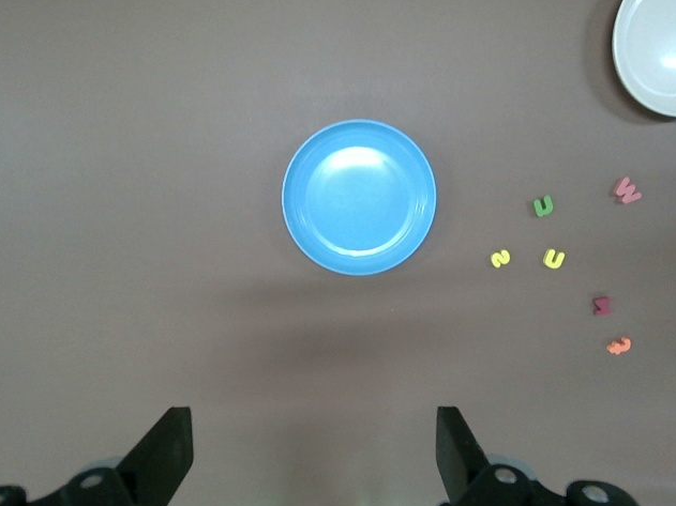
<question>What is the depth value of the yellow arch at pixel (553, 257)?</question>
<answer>0.565m</answer>
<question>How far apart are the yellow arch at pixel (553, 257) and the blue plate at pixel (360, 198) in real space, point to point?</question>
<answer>0.278m</answer>
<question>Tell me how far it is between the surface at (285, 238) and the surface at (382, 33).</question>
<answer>0.288m</answer>
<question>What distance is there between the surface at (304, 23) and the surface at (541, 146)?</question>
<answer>0.343m</answer>
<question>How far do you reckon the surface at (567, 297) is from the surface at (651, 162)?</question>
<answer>0.210m</answer>
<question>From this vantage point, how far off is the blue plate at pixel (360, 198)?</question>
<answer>0.549m</answer>
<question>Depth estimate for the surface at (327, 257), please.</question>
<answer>0.553m</answer>
